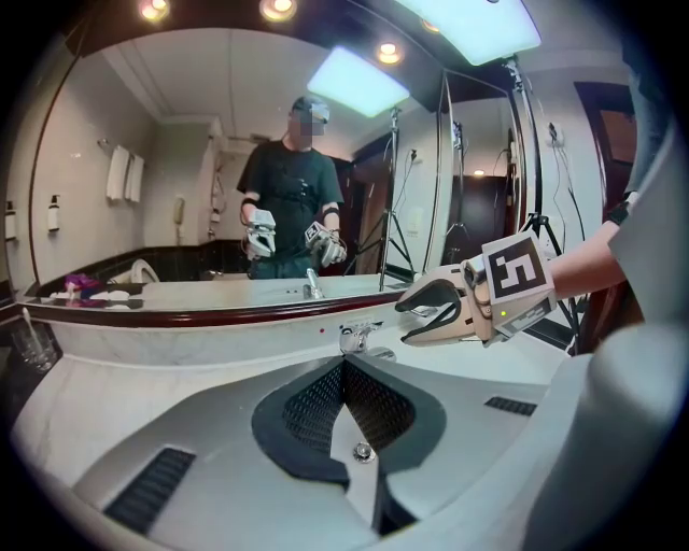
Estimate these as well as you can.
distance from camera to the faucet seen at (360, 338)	0.28 meters
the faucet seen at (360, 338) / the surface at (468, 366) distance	0.34 meters
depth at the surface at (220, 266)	1.73 meters
